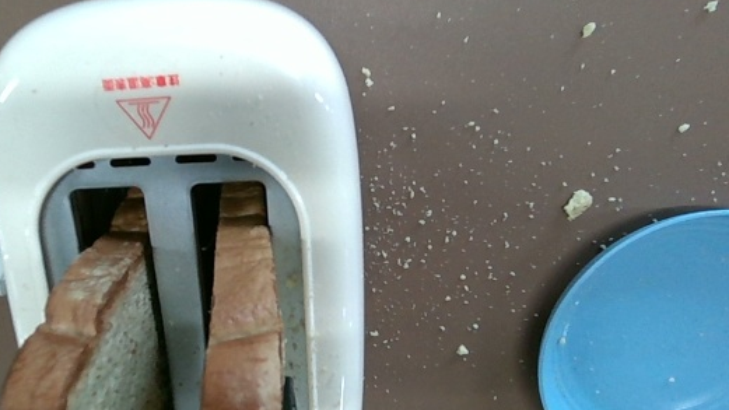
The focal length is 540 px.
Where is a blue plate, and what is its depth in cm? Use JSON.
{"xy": [634, 358], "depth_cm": 36.4}
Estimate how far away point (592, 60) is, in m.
0.316
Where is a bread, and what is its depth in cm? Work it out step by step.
Pixel: (245, 350)
Endpoints: (206, 356), (283, 360)
Apparent size = √((283 - 206)² + (360 - 356)²) = 77 px
Actual size ≈ 1.8 cm
Distance = focal length × actual size / apparent size = 540 × 1.8 / 77 = 12.6 cm
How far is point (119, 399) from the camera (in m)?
0.162
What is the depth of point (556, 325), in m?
0.342
